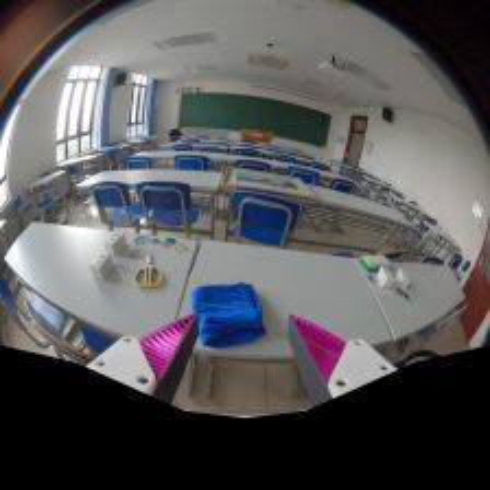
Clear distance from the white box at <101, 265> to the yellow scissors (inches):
3.5
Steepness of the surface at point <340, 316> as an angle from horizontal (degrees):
0
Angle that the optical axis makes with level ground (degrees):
35
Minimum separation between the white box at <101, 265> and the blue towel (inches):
11.0
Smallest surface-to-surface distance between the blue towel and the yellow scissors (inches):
4.4
